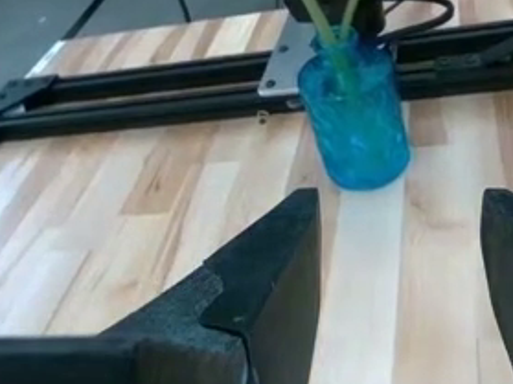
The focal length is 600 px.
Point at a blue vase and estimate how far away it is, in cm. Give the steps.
Location: (350, 98)
Endpoints: (339, 37), (367, 188)
Apparent size = sqrt((367 - 339)**2 + (188 - 37)**2) = 154 px
Physical size ~ 10.7 cm
Distance = focal length * physical size / apparent size = 600 * 10.7 / 154 = 41.7 cm
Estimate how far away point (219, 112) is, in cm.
52.4
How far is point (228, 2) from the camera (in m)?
2.777
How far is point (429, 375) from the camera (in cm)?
30.5
